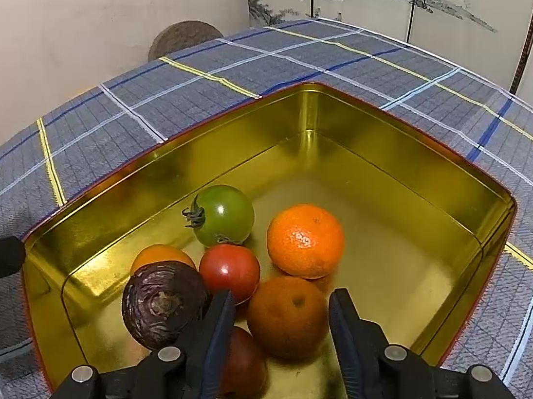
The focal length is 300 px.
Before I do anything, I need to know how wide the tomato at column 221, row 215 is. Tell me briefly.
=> Approximately 1.4 inches.
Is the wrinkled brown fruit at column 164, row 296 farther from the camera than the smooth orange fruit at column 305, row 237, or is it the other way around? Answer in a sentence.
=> The smooth orange fruit is further.
